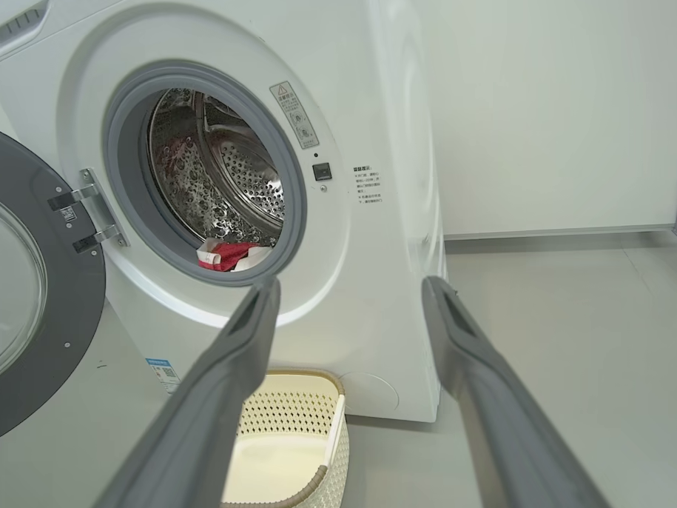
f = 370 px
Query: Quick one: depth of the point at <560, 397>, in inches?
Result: 22.0 inches.
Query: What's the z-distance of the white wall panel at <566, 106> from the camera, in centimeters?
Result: 75.2 centimeters.
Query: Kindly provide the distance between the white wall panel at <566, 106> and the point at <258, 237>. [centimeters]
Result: 68.6 centimeters.
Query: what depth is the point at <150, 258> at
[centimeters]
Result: 54.8 centimeters.
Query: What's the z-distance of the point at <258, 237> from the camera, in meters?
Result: 0.647 meters.
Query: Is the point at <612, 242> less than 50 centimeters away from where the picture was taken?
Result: No.
